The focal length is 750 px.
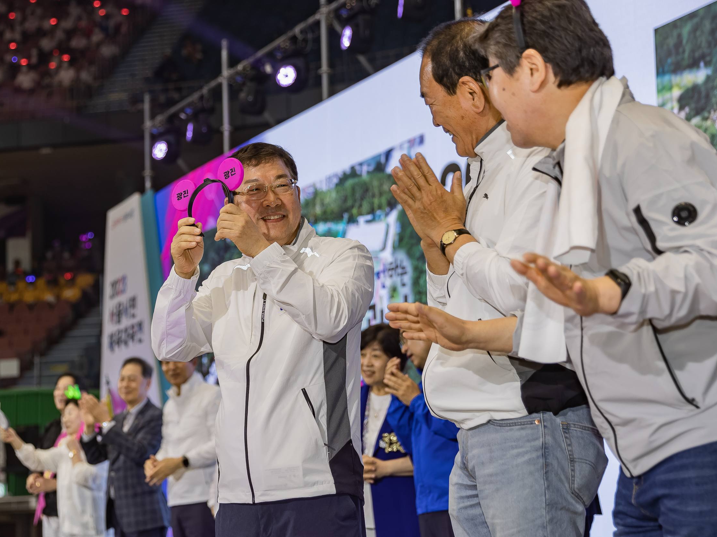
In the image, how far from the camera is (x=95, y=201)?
18.2 meters

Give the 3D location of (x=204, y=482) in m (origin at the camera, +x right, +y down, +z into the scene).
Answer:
(-0.94, 1.30, 4.57)

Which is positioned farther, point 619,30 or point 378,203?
point 378,203

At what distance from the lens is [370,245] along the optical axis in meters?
5.27

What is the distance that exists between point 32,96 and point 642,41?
13.5 meters

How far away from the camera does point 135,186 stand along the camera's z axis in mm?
16500

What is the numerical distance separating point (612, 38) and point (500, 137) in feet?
7.33

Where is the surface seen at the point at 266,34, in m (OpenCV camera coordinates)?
(-1.84, -4.68, 15.08)

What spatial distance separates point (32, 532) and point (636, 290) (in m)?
8.40

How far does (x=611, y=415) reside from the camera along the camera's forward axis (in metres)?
1.25

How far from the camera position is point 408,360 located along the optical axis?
519cm

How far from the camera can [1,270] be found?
18.3 m

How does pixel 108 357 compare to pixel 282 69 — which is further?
pixel 108 357

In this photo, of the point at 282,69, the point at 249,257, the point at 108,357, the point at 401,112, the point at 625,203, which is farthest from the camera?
the point at 108,357

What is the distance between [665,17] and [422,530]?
2.49 meters

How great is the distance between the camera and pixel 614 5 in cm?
363

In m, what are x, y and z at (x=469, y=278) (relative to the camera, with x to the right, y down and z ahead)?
(0.23, 0.02, 1.53)

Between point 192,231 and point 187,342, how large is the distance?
380mm

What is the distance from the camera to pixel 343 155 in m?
5.57

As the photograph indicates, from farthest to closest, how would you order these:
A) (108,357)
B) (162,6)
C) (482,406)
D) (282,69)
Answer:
1. (162,6)
2. (108,357)
3. (282,69)
4. (482,406)

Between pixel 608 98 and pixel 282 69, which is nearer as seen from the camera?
pixel 608 98

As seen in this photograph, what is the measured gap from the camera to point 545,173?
1421 mm

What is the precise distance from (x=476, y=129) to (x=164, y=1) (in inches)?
634
